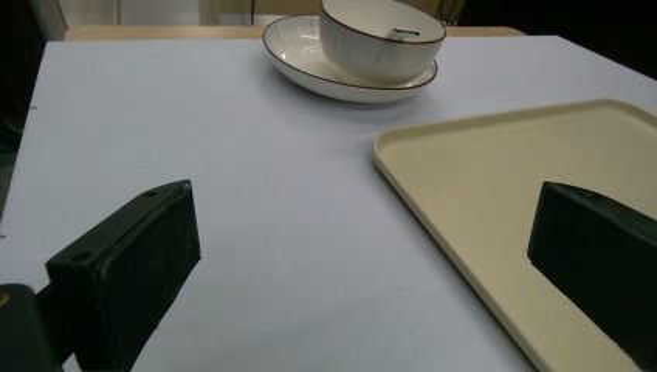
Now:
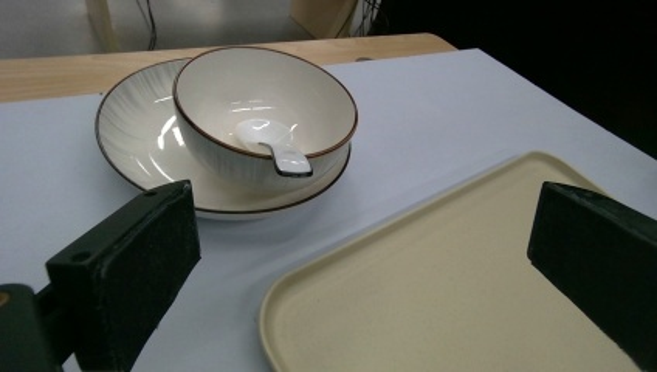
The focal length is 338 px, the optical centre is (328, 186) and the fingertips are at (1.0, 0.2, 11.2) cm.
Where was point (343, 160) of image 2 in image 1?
[430, 74]
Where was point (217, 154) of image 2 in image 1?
[350, 40]
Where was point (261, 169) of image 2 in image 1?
[379, 49]
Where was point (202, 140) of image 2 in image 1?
[341, 31]
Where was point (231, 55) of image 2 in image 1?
out of view
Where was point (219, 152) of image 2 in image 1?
[352, 39]
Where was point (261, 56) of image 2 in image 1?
[375, 0]
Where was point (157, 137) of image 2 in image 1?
[300, 52]
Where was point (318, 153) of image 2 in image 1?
[418, 42]
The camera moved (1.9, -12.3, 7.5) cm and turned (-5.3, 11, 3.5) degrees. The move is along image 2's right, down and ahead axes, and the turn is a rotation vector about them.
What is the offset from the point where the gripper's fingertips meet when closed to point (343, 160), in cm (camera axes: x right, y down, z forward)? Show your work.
Same point in image 1: (430, 74)
Lens distortion: small
Corrected for the turn = (430, 74) rotated by (5.3, -11, -3.5) degrees = (357, 39)
Shift in y = 39 - 160 = -121 px
Pixels from centre = 39 - 186 = -147 px
Depth = (focal length × move down - pixels from centre × move ahead) / shift = (338 × (-12.3) - (-147) × 7.5) / (-121) = (-4157.4 - (-1102.5)) / (-121) = -3054.9 / (-121) = 25.2 cm
Right of the camera = (x - centre x) × depth / focal length = (343 - 328) × 25.2 / 338 = 1.1 cm
Down from the camera = (y - centre y) × depth / focal length = (160 - 186) × 25.2 / 338 = -1.9 cm
From the fingertips = (right, down, depth) - fingertips = (1.1, -1.9, 25.2) - (1.0, 0.2, 11.2) = (0.1, -2.1, 14.0) cm
Between the fingers? no
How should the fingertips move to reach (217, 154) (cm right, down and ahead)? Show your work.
Same point in image 1: (350, 40)
Lens distortion: small
Corrected for the turn = (350, 40) rotated by (5.3, -11, -3.5) degrees = (274, 1)
Shift in y = 1 - 154 = -153 px
Pixels from centre = 1 - 186 = -185 px
Depth = (focal length × move down - pixels from centre × move ahead) / shift = (338 × (-12.3) - (-185) × 7.5) / (-153) = (-4157.4 - (-1387.5)) / (-153) = -2769.9 / (-153) = 18.1 cm
Right of the camera = (x - centre x) × depth / focal length = (217 - 328) × 18.1 / 338 = -5.9 cm
Down from the camera = (y - centre y) × depth / focal length = (154 - 186) × 18.1 / 338 = -1.7 cm
From the fingertips = (right, down, depth) - fingertips = (-5.9, -1.7, 18.1) - (1.0, 0.2, 11.2) = (-6.9, -1.9, 6.9) cm
Between the fingers? no
